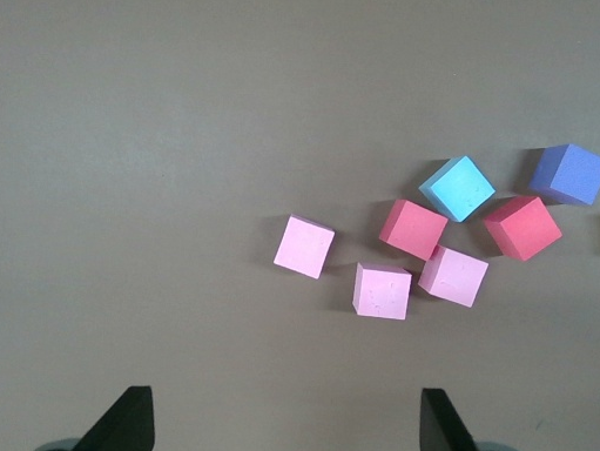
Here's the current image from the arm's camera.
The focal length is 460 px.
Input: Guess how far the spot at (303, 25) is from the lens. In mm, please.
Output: Close to 612mm.
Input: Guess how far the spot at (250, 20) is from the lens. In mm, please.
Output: Close to 612mm.
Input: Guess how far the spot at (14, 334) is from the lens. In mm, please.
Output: Close to 643mm.
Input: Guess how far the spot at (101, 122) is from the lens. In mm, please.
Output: Close to 621mm.
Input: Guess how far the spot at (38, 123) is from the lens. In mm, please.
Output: Close to 622mm.
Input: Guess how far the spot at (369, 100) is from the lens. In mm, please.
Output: Close to 619mm.
